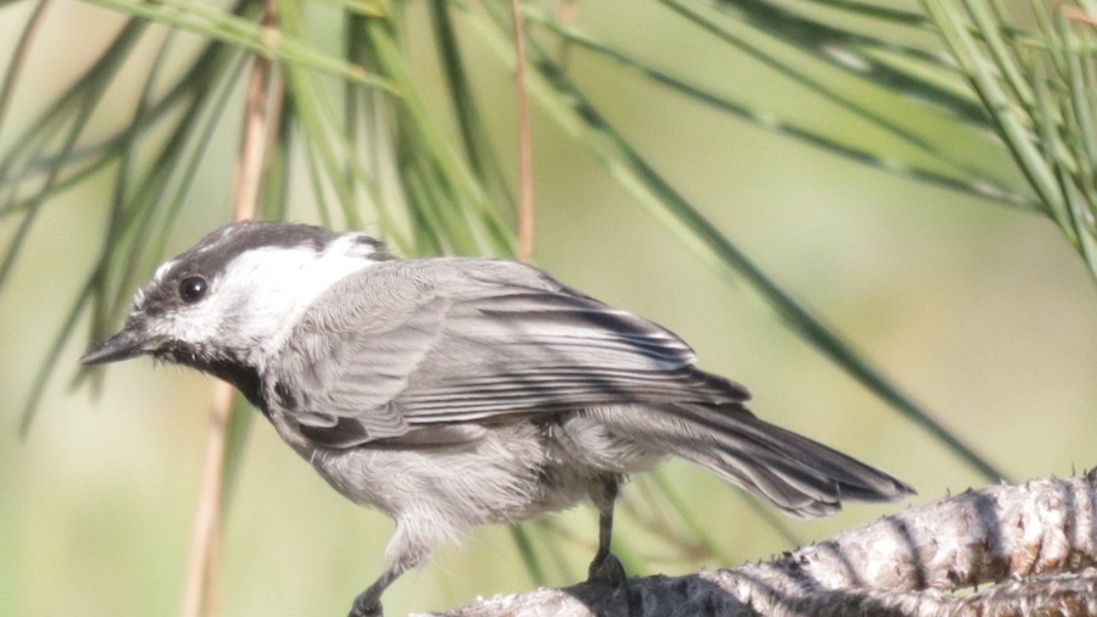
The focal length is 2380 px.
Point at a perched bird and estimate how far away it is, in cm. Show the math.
Location: (456, 392)
Edges: (134, 310), (907, 490)
Span in the image = √((907 − 134)² + (490 − 310)²) = 794 px
Physical span ≈ 11.3 cm
Depth = focal length × physical span ÷ span in the image = 2380 × 11.3 ÷ 794 = 33.9 cm
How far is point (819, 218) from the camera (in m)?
0.427
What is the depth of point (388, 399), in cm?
34.8
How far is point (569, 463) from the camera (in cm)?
32.6
